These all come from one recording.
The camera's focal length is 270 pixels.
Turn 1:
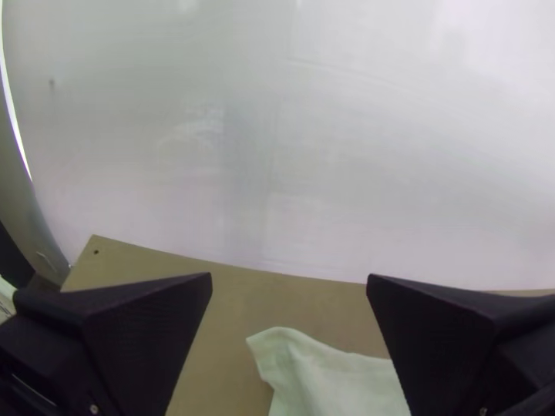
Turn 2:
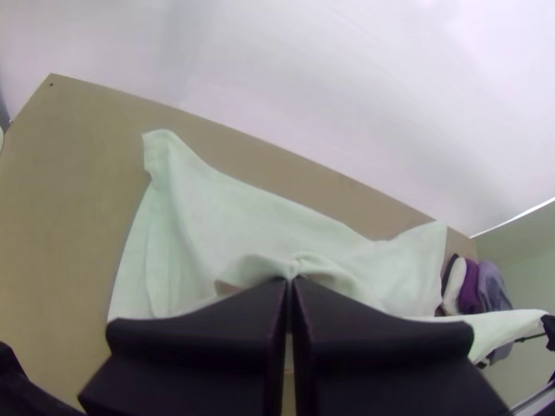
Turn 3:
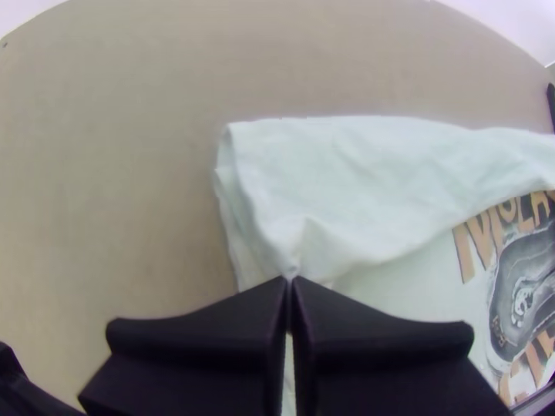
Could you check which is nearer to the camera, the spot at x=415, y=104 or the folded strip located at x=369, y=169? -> Of the spot at x=415, y=104 and the folded strip located at x=369, y=169, the shallower in depth is the folded strip located at x=369, y=169.
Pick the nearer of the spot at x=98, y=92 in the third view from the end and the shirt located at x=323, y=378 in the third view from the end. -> Between the spot at x=98, y=92 in the third view from the end and the shirt located at x=323, y=378 in the third view from the end, the one more in the foreground is the shirt located at x=323, y=378 in the third view from the end.
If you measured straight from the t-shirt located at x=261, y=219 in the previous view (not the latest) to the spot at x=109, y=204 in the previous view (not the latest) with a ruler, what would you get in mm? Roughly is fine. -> From the t-shirt located at x=261, y=219 in the previous view (not the latest) to the spot at x=109, y=204 in the previous view (not the latest) it is 210 millimetres.
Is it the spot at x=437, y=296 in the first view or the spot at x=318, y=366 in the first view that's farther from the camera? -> Checking the spot at x=437, y=296 in the first view against the spot at x=318, y=366 in the first view, the farther from the camera turns out to be the spot at x=318, y=366 in the first view.
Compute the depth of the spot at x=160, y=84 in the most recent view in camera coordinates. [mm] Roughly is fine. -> The camera is separated from the spot at x=160, y=84 in the most recent view by 156 millimetres.
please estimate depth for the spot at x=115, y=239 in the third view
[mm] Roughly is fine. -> Measured from the camera, the spot at x=115, y=239 in the third view is 135 millimetres away.
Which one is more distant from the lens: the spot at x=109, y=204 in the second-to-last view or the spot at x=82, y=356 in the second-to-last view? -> Comparing the spot at x=109, y=204 in the second-to-last view with the spot at x=82, y=356 in the second-to-last view, the object at greater depth is the spot at x=109, y=204 in the second-to-last view.
